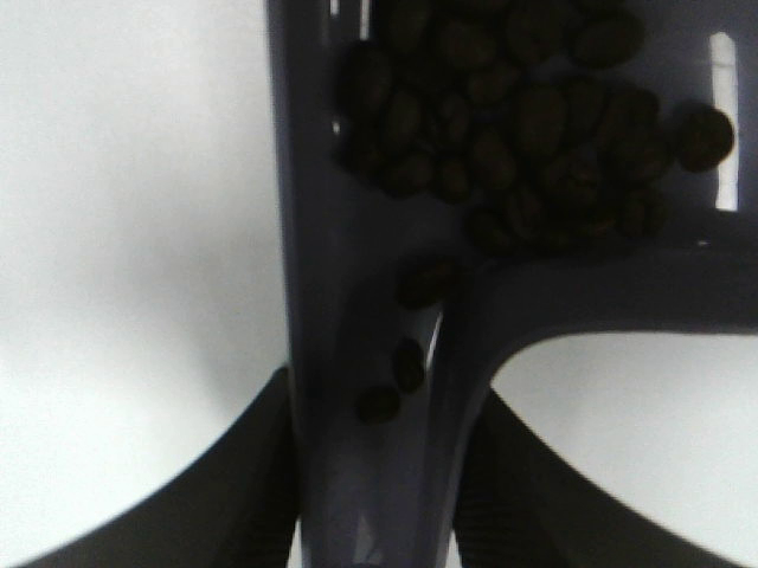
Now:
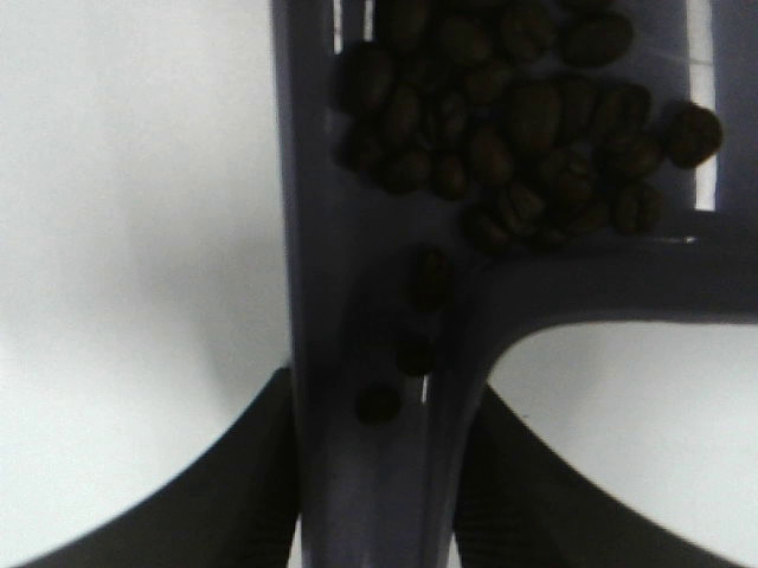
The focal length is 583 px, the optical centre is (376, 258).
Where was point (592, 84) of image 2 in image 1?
moved
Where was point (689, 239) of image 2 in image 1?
moved
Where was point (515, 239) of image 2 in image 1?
moved
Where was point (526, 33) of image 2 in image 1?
moved
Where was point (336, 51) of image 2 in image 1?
moved
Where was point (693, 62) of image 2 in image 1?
moved
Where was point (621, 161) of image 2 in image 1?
moved
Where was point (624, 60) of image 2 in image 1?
moved
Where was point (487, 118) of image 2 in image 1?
moved
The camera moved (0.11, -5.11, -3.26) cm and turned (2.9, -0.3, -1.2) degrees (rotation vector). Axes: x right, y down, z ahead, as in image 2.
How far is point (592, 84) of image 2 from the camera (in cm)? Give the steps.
Match in image 1: it moved, so can't triangulate
Depth ≈ 9.9 cm
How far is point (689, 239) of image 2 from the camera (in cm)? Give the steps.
Match in image 1: it moved, so can't triangulate
Depth ≈ 11.1 cm
